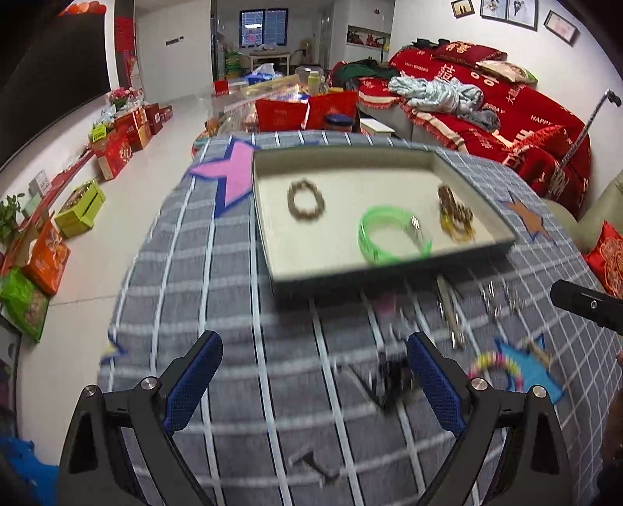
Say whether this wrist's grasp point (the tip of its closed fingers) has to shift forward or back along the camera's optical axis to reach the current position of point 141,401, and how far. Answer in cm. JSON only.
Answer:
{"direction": "back", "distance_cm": 7.7}

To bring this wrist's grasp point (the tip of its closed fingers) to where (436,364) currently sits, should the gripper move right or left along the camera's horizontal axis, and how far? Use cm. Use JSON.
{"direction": "right", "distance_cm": 4.9}

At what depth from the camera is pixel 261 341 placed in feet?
0.532

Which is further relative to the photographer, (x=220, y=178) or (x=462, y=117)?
(x=462, y=117)

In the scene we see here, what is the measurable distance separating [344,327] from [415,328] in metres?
0.058

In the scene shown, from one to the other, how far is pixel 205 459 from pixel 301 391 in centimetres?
8.3

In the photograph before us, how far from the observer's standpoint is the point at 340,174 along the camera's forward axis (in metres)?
0.304

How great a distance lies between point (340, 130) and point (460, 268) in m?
0.618

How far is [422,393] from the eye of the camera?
141 mm

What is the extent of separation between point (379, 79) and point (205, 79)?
3195mm

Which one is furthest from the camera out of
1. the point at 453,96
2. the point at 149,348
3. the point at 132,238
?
the point at 453,96

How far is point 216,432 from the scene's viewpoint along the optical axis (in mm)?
118

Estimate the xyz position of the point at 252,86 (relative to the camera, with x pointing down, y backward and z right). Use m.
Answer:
(-0.754, -0.778, -0.257)

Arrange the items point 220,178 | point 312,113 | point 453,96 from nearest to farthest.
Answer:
point 220,178, point 312,113, point 453,96

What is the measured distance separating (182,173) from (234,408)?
1663 mm

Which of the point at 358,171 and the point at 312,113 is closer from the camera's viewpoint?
the point at 358,171

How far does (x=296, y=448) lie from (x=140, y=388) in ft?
0.338

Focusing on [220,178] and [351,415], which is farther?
[220,178]

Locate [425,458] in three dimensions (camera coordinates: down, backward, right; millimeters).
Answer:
(130, -110, 75)

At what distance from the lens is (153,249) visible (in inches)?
8.22

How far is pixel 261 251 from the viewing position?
21.5 centimetres

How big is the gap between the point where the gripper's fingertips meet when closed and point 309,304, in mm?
53

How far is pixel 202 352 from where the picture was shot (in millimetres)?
93

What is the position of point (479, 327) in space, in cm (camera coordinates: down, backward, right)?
(5.5, -17.6, 14.9)

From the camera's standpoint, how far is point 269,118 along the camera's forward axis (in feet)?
2.058

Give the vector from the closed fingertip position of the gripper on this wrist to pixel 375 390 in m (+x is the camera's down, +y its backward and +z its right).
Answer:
(0.049, -0.013, 0.042)

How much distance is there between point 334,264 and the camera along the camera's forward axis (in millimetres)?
209
